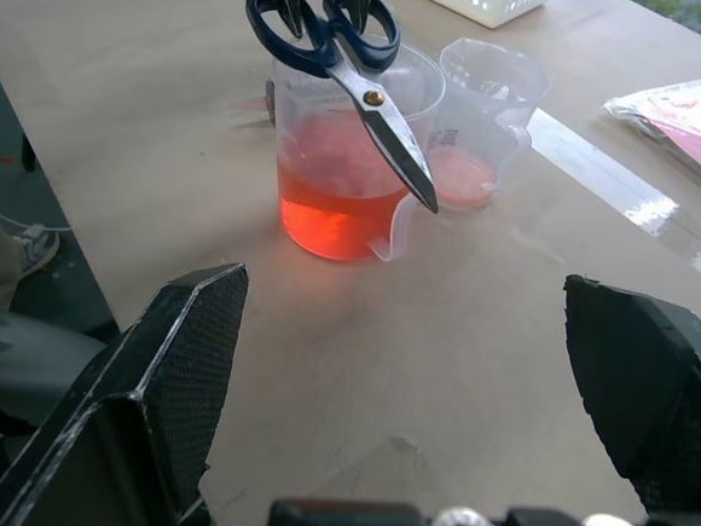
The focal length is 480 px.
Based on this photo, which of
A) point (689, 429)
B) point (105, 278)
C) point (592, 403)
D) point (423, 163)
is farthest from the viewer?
point (105, 278)

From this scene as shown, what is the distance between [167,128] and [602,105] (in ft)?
1.295

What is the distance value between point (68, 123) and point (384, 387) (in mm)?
306

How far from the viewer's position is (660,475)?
0.069 m

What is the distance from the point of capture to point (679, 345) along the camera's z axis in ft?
0.222

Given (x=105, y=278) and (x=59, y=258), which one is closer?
(x=105, y=278)

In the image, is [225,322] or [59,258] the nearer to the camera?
[225,322]

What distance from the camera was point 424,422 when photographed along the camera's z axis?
23.1 centimetres

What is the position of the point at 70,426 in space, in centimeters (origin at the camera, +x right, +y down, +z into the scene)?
(-3.3, 1.9, 5.6)

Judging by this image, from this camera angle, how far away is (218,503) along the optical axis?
0.203m

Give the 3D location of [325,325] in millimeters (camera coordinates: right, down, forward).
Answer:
(-13, 35, 263)

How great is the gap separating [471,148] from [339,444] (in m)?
0.210

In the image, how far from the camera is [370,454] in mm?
219

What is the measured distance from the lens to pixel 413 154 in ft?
0.654

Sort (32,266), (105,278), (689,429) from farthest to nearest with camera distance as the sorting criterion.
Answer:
(32,266) > (105,278) > (689,429)

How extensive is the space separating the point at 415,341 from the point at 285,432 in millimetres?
84

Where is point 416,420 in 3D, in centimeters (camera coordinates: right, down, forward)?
(3.2, 7.7, 23.1)

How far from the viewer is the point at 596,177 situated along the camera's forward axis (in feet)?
1.227

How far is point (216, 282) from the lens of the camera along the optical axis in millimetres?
86

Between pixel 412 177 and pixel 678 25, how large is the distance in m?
0.635

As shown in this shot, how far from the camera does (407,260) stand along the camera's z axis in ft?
0.977

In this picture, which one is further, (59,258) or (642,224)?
(59,258)

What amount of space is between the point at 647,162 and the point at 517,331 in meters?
0.234
